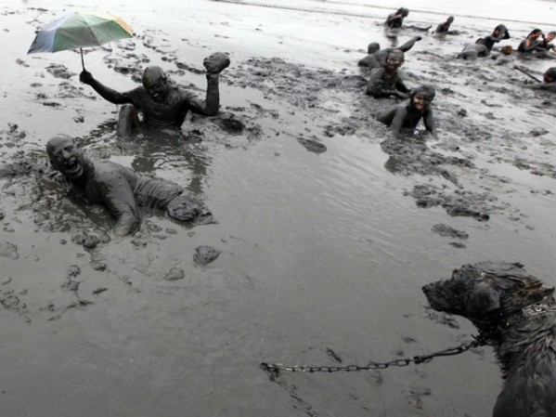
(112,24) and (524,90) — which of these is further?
(524,90)

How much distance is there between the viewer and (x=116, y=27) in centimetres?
609

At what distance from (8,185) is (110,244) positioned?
1729 mm

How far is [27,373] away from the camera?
3.02 m

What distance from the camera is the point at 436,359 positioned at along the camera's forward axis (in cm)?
346

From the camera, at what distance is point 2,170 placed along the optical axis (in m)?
5.34

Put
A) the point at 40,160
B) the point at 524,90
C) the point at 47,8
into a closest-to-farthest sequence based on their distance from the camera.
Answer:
the point at 40,160 → the point at 524,90 → the point at 47,8

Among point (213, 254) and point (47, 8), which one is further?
point (47, 8)

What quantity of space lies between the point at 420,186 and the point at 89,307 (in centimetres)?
452

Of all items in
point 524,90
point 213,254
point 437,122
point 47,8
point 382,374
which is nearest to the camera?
point 382,374

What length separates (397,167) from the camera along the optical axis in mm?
6698

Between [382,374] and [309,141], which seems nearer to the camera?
[382,374]

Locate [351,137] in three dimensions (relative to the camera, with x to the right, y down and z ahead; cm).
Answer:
(127, -122, 755)

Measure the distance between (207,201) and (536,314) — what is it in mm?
3709

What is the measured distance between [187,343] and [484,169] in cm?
553

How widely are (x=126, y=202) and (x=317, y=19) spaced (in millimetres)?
18754

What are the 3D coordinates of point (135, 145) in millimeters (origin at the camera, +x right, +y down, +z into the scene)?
(-2091, -925, 6495)

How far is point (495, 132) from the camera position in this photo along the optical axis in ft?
27.8

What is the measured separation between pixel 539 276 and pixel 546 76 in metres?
9.66

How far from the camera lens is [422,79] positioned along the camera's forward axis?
11987 millimetres

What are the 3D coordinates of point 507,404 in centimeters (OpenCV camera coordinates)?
(139, 119, 263)

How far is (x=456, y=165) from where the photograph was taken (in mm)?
6891

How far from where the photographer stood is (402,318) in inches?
151
